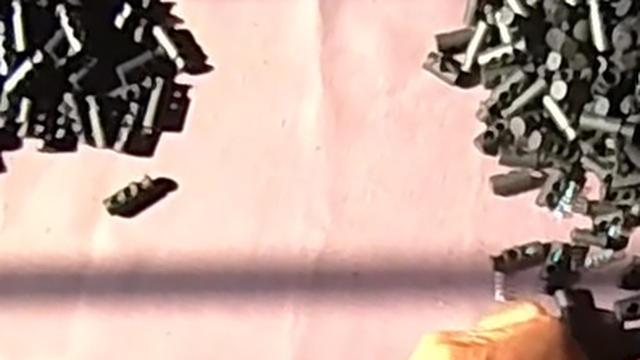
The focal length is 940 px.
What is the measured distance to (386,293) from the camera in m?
0.426

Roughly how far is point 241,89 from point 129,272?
0.329 feet

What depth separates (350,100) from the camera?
1.462ft

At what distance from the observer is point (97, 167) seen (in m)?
0.448

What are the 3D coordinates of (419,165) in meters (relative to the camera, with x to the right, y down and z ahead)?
(0.047, -0.007, 0.436)

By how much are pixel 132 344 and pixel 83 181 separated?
0.080m

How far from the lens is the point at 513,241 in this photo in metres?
0.422

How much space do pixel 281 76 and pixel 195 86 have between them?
0.041m

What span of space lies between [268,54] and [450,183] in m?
0.108

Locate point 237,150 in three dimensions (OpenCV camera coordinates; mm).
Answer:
(-39, -14, 446)

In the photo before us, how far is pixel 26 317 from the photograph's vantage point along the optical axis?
438 millimetres

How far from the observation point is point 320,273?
0.430m

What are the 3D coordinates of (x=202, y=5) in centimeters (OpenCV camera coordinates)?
(-5.7, -8.5, 46.6)

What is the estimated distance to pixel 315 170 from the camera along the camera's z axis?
0.440 meters

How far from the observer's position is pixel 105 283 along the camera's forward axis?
438mm

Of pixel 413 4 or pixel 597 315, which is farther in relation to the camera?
pixel 413 4

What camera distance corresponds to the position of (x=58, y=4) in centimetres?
44.6

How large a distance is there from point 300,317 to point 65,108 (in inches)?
5.77

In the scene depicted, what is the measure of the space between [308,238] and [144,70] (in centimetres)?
11.2
